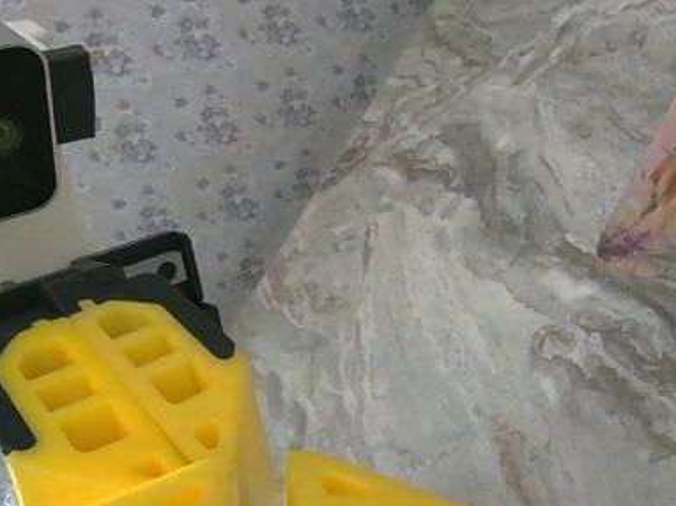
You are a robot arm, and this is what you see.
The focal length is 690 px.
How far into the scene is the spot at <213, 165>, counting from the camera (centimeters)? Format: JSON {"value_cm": 68.6}
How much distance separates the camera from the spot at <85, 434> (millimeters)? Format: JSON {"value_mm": 110}
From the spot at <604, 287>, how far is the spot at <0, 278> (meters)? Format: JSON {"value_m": 0.359}
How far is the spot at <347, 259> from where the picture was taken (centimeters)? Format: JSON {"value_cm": 59.8}
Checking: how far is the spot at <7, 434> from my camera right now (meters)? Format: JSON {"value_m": 0.105}
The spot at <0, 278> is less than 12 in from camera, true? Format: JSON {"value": true}
